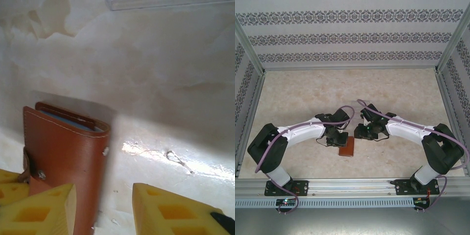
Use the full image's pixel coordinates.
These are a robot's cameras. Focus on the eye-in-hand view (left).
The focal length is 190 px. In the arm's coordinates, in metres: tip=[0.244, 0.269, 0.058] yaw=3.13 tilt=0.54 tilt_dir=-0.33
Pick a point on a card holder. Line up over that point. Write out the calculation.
Card holder: pixel (64, 156)
Where the gripper would land: (138, 152)
Error right in the image ≈ -0.047 m
Error up in the image ≈ -0.005 m
Image right, in the arm's axes = (cos(yaw), sin(yaw)) = (cos(3.13), sin(3.13)) = (-1.000, 0.012)
Image up, in the arm's axes = (-sin(yaw), cos(yaw)) = (-0.012, -1.000)
Move = error right * image right + error up * image up = -0.047 * (-1.000, 0.012) + (-0.005) * (-0.012, -1.000) = (0.047, 0.004) m
New position = tip + move = (0.244, 0.269) + (0.047, 0.004) = (0.291, 0.273) m
Distance to move = sqrt(0.047^2 + 0.004^2) = 0.047 m
Lined up before moving (within 0.02 m)? 0.047 >= 0.02, so no
